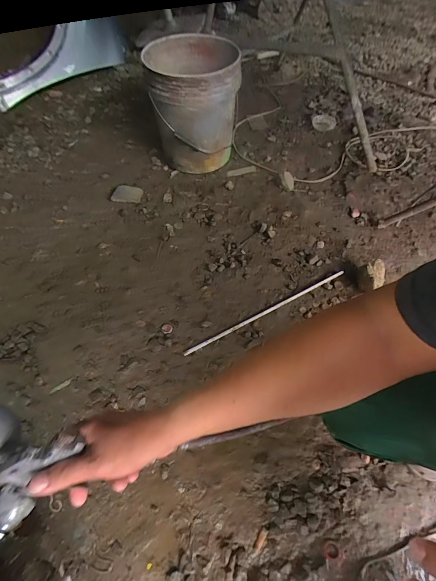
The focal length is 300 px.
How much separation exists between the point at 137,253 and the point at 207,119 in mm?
456

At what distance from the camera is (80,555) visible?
52.1cm

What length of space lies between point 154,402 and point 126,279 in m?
0.34

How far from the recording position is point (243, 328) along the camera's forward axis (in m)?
0.74

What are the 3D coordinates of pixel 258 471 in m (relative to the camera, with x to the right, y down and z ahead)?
(0.079, 0.353, 0.579)

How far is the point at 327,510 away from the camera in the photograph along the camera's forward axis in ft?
1.80

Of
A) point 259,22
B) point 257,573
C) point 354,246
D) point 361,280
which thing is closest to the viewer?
point 257,573

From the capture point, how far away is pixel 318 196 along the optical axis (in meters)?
0.99

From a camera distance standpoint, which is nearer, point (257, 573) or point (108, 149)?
point (257, 573)

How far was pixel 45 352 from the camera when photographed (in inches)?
28.11

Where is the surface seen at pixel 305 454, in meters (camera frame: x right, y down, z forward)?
(0.176, 0.331, 0.598)

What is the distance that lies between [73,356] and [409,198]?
1137 millimetres

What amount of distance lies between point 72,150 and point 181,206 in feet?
1.77

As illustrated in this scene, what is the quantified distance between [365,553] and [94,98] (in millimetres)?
1732

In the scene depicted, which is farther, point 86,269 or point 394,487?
point 86,269

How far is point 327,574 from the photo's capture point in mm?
504

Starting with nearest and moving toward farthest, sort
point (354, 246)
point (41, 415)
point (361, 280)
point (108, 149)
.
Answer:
point (41, 415) → point (361, 280) → point (354, 246) → point (108, 149)

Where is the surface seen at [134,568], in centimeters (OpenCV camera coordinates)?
(-14.3, 48.0, 51.2)

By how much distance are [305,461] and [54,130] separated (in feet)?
4.73

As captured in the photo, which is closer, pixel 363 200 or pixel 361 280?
pixel 361 280

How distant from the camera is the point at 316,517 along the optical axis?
0.54 m

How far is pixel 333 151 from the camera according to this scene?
1134mm

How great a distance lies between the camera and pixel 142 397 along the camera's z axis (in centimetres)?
65.5
